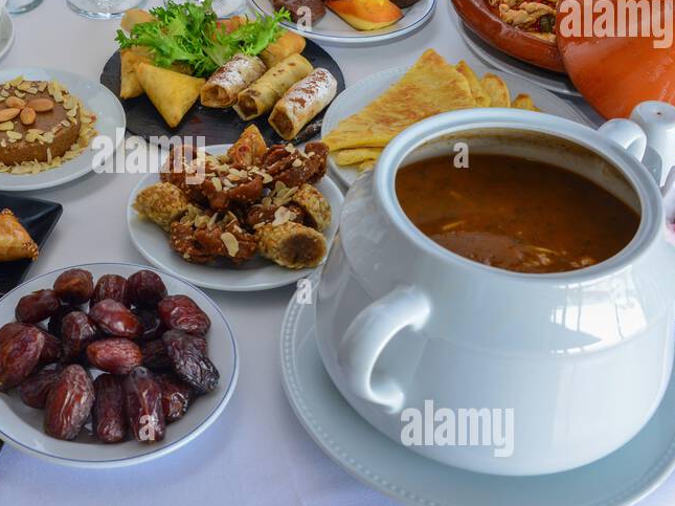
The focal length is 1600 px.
Quick one: depth of the white saucer at pixel column 465, row 484?
[a] 87.9 centimetres [b] 475.3 centimetres [c] 154.3 centimetres [d] 270.8 centimetres
a
From the camera's point of view, is the plate of dates at pixel column 102, row 365 more than 70 centimetres away?
[a] No [b] Yes
b
How far does the camera sit from the spot at pixel column 3, row 102?
[a] 27.6 centimetres [b] 114.0 centimetres [c] 56.1 centimetres
b
In terms of distance from the camera, by what margin does the spot at pixel column 449, row 90 exceed the spot at pixel column 509, row 443?
[a] 6.3 centimetres [b] 26.1 centimetres [c] 12.9 centimetres [d] 3.1 centimetres
b
Checking: how far is the spot at pixel column 537, row 49 from my camera right now?
[a] 202.1 centimetres [b] 113.9 centimetres
b
What is the true 3D distance from the white saucer at pixel column 465, row 484 to the plate of dates at pixel column 102, row 365?
[a] 21.4 centimetres [b] 13.0 centimetres [c] 35.5 centimetres
a
Give the 3D distance separating the spot at pixel column 449, row 90 and the spot at pixel column 537, row 49.
[a] 12.8 centimetres [b] 5.1 centimetres [c] 8.1 centimetres
c
